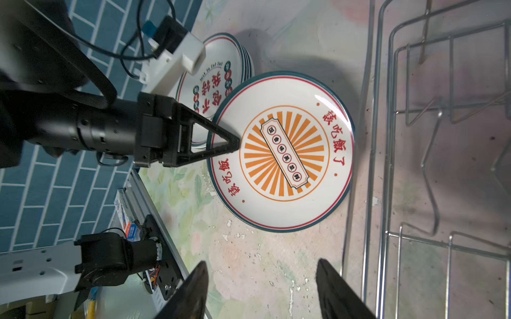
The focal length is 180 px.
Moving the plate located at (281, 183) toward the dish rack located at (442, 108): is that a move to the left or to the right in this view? right
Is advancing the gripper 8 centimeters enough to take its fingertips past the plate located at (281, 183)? No.
